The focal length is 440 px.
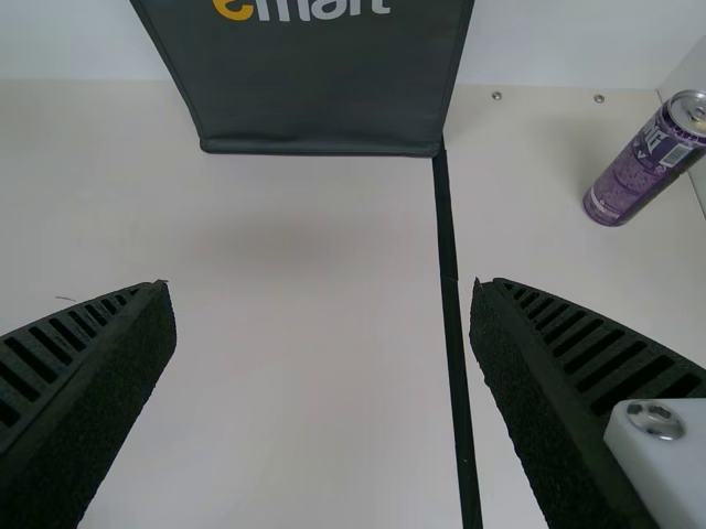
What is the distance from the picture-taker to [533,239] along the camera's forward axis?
0.49 metres

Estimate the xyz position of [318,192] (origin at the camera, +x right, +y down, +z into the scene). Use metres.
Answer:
(-0.042, -0.085, 0.512)

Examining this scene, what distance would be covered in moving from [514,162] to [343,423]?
37.0 cm

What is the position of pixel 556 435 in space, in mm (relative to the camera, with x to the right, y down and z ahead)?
(33, 28, 69)

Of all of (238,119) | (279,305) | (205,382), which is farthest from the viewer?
(238,119)

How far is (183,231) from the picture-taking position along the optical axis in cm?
48.7

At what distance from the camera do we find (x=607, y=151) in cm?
54.7

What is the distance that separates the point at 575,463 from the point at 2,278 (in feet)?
1.87

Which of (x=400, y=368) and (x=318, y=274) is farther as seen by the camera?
(x=318, y=274)

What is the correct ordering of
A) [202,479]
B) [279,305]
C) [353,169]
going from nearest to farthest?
[202,479] < [279,305] < [353,169]

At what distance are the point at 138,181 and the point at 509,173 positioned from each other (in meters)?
0.45

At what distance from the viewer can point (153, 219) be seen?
0.49 meters

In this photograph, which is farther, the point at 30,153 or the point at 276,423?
the point at 30,153

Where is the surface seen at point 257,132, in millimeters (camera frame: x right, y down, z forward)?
(-114, -155, 512)

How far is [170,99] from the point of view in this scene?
0.57m

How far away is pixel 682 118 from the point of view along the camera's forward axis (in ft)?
1.22

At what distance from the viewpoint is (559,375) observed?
76 mm

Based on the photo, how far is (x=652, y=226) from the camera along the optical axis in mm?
501

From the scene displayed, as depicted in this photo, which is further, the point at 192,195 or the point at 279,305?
the point at 192,195

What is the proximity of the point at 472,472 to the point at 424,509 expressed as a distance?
55 mm

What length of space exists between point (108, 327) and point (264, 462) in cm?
34.3

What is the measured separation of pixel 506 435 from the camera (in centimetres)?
40.1
